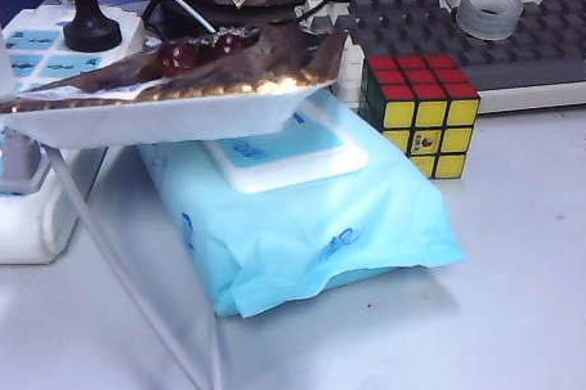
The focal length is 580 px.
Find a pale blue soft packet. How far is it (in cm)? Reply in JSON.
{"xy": [268, 249], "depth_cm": 23.7}
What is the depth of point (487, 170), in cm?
36.2
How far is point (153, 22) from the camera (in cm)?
51.4
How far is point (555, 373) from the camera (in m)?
0.247
